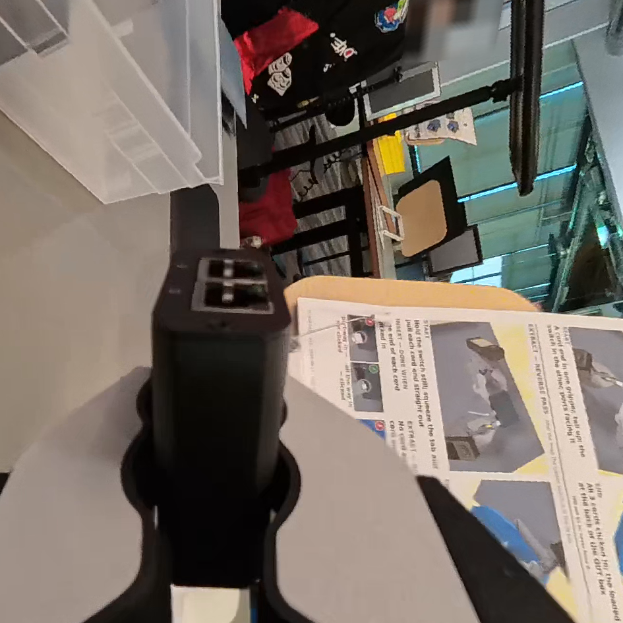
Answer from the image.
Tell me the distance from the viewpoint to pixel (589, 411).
46.2 cm
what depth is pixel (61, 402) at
32.8 cm
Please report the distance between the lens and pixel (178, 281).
9.1 cm
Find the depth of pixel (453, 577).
7.3 cm
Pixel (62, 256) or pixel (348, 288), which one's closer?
pixel (62, 256)
